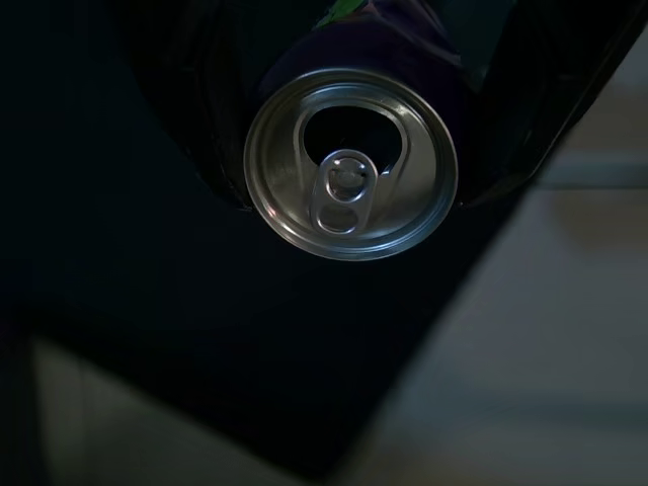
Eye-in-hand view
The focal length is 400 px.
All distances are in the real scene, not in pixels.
1. How much distance lies between pixel (100, 381) and pixel (33, 373), point to point?
approximately 14.3 cm
2. Depth reading at pixel (37, 450)?
approximately 85.3 cm
3. Estimate the camera's range to pixel (33, 373).
approximately 81.8 cm
4. How far does pixel (125, 431) lie from the point of view of this shot?
approximately 83.2 cm
